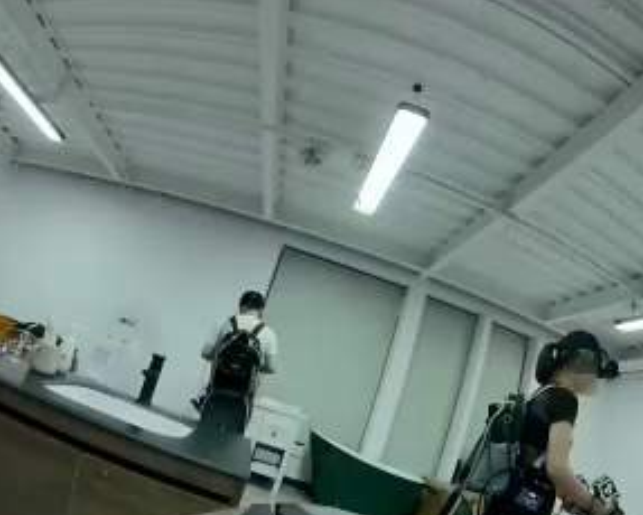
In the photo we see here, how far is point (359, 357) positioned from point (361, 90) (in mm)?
2785

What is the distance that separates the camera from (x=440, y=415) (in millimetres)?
3795

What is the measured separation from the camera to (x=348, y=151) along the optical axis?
2547 millimetres

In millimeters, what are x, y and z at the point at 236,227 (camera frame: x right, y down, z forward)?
(-1026, -389, 4107)

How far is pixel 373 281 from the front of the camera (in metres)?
4.225

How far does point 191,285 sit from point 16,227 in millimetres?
2707

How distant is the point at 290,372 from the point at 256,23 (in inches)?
129.08

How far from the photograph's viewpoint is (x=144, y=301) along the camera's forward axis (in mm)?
3567

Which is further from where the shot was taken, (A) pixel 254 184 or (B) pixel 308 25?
(A) pixel 254 184

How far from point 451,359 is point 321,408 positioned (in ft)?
5.753

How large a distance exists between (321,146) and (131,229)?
8.924 feet

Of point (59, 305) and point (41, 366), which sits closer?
point (41, 366)

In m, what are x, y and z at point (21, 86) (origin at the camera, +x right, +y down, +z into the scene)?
(-2.555, -1.709, 2.306)

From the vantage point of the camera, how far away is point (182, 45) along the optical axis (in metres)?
2.297

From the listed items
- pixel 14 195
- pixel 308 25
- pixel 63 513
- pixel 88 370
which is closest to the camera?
pixel 63 513

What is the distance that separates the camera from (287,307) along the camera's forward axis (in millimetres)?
3938

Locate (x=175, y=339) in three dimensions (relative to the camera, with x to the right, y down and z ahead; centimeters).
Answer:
(-163.2, 88.3, 349.2)

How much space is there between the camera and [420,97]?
228.2 centimetres

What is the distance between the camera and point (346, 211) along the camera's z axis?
385.1 cm

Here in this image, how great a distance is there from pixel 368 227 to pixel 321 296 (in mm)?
980

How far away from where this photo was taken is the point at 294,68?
2330 millimetres

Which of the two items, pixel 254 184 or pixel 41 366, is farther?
pixel 254 184

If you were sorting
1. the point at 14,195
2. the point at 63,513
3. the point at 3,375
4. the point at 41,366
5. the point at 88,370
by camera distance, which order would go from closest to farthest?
the point at 63,513, the point at 3,375, the point at 41,366, the point at 88,370, the point at 14,195
